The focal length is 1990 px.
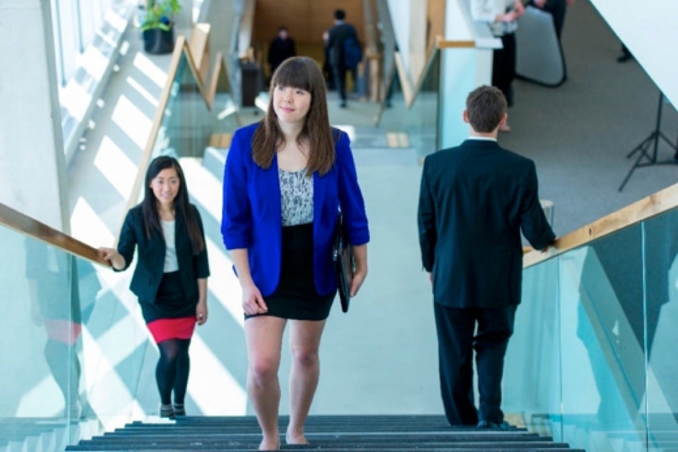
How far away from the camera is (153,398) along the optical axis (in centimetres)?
1032

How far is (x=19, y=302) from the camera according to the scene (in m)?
6.37

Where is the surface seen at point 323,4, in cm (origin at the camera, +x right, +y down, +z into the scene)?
(-30, -436, 3918)

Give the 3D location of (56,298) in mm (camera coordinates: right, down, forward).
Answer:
(-1068, 274, 7513)

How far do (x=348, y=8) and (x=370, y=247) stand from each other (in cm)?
2563

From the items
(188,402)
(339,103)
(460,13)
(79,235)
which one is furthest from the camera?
(339,103)

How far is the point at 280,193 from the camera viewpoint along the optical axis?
635 centimetres

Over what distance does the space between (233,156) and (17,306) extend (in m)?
0.83

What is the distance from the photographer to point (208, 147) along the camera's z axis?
17207mm

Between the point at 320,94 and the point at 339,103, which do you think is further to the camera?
the point at 339,103

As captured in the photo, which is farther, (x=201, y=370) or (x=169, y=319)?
(x=201, y=370)

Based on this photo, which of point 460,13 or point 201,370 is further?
point 460,13

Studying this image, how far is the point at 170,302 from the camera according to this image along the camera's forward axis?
8.60 m

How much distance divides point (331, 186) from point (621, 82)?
12195mm

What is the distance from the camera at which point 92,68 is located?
59.2ft

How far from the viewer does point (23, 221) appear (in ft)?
21.4

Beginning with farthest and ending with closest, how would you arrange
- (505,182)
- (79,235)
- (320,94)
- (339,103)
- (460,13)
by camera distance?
(339,103), (460,13), (79,235), (505,182), (320,94)

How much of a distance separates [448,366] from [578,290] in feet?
2.34

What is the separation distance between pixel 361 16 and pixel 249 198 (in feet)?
107

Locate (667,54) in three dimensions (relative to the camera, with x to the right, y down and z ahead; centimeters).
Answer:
(157, -82, 949)

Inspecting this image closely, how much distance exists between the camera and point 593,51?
64.1ft

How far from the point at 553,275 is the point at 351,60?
19.6m

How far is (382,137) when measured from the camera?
23.0 m
